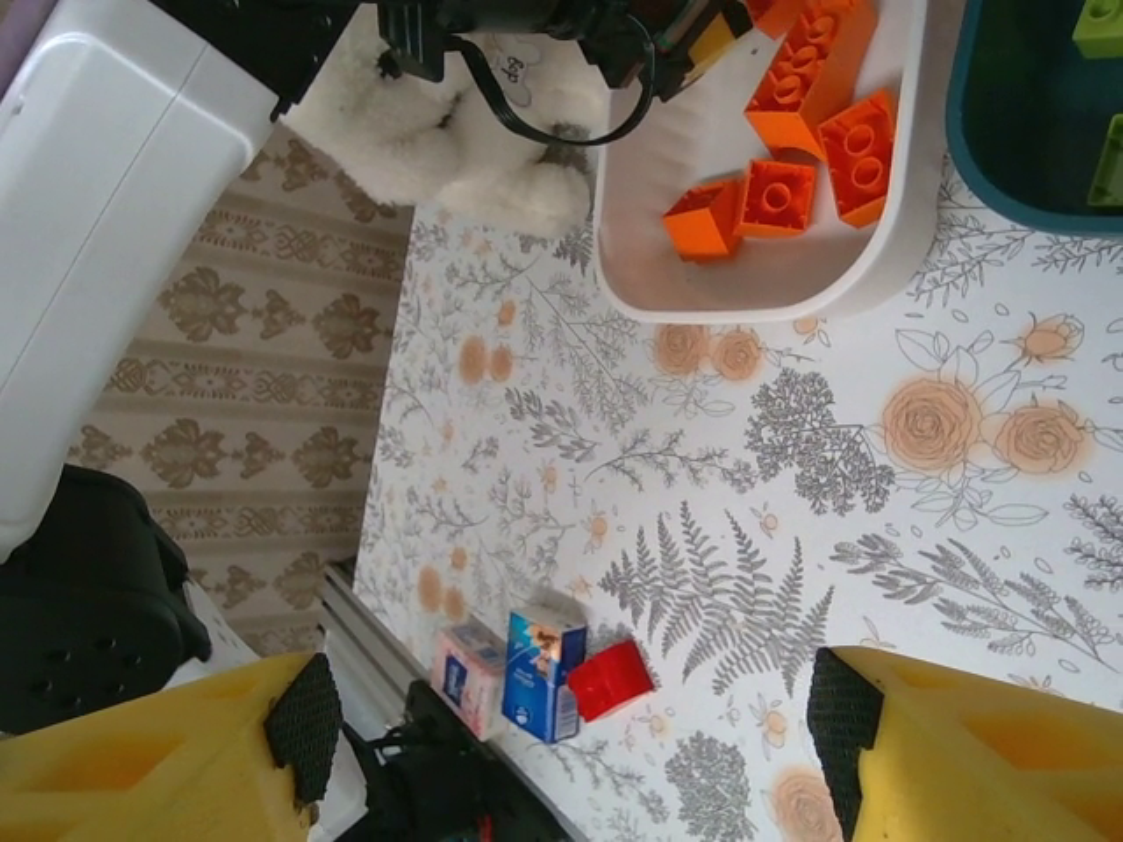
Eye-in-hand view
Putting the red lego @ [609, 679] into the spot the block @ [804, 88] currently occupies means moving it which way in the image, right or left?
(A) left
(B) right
(B)
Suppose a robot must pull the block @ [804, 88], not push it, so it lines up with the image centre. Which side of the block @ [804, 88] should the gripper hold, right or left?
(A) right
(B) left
(B)
